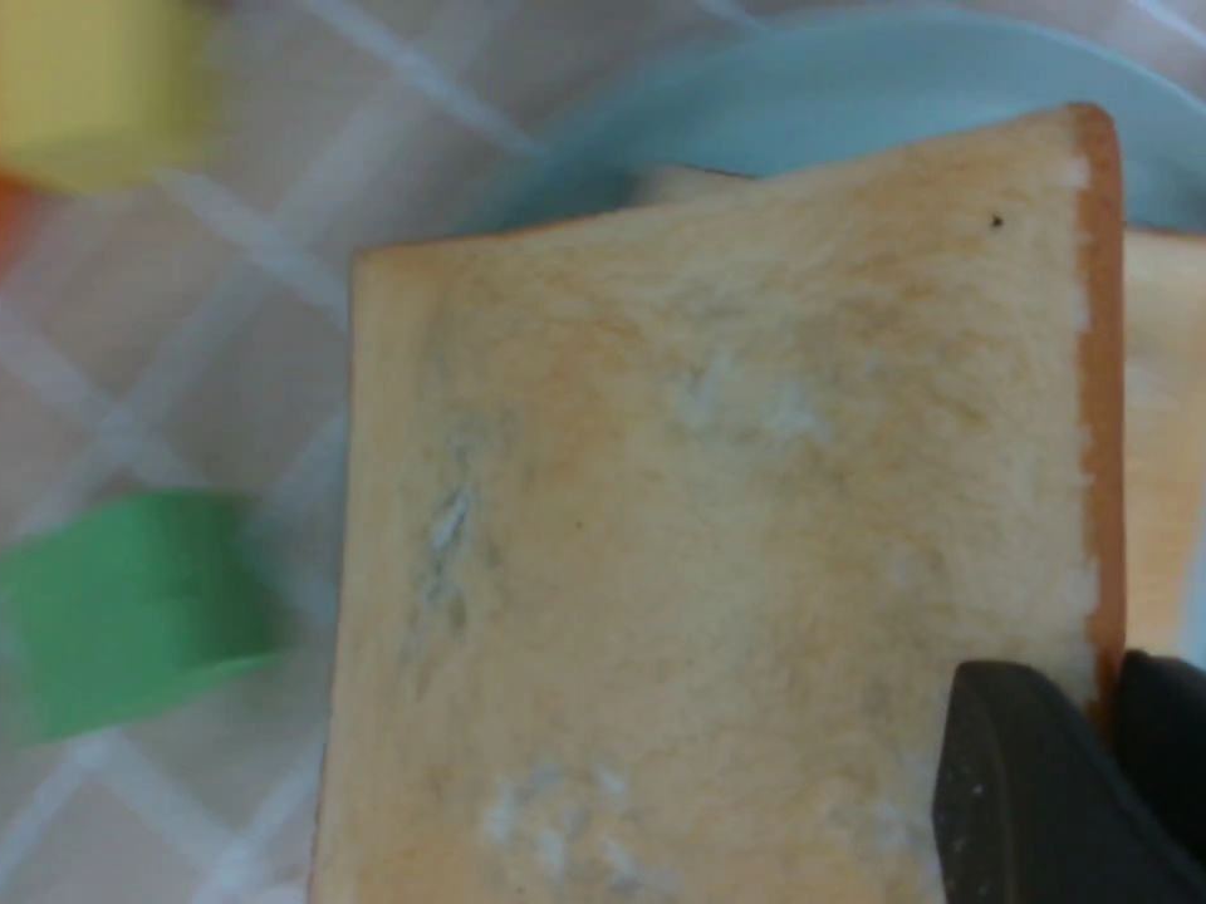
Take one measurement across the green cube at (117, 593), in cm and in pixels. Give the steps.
Real size ≈ 4.0 cm
Endpoints: (83, 514), (167, 707)
Apparent size = √((167 − 83)² + (707 − 514)²) = 210 px
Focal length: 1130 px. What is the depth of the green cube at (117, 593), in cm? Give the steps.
Depth = focal length × real size ÷ apparent size = 1130 × 4.0 ÷ 210 = 21.5 cm
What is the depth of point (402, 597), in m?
0.16
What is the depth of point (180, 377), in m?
0.26
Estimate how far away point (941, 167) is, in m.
0.13
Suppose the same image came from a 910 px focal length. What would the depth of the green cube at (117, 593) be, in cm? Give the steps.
Depth = focal length × real size ÷ apparent size = 910 × 4.0 ÷ 210 = 17.3 cm
